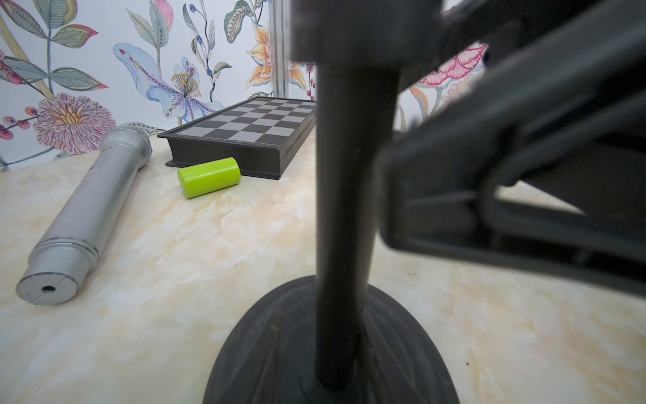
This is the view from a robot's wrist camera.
(1) open gripper how much for the green cylinder located at (207, 177)?
Solution: 0.03 m.
